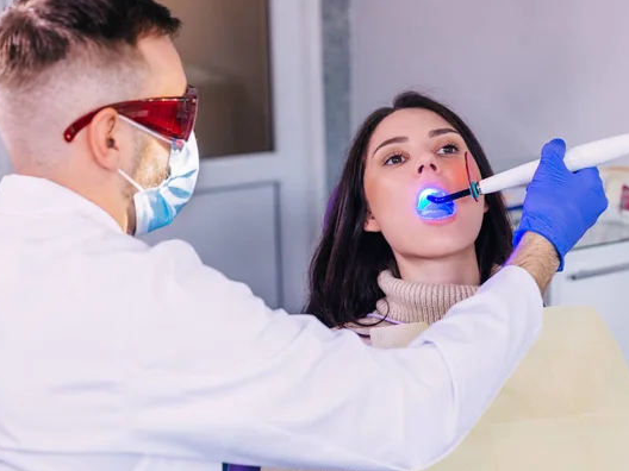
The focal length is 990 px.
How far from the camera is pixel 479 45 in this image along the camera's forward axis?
106 inches

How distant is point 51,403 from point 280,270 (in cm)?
222

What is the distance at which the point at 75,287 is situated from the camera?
96cm

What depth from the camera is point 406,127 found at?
5.18ft

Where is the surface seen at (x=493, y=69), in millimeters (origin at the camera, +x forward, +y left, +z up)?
(2663, -485, 450)

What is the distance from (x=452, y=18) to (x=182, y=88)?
1767 millimetres

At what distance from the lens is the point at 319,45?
122 inches

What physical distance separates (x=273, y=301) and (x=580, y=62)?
1.29 m

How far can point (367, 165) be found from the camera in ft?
5.29

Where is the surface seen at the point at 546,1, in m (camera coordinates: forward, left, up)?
(2.47, -0.58, 0.59)

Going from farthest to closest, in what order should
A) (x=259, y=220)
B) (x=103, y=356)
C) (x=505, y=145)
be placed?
(x=259, y=220)
(x=505, y=145)
(x=103, y=356)

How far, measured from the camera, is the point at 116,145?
1.09 meters

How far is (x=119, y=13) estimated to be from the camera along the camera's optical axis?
1.08 metres

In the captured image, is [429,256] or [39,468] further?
[429,256]

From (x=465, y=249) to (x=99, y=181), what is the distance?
67 centimetres

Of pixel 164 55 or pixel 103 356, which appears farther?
pixel 164 55

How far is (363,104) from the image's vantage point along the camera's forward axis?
126 inches

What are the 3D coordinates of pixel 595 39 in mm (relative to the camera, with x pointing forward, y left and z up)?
(2363, -674, 471)

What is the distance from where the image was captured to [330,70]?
3177 millimetres

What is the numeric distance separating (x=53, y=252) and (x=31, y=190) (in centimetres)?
10

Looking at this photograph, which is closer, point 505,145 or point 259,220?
point 505,145

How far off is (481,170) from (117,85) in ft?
2.45

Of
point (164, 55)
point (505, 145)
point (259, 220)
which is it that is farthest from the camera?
point (259, 220)
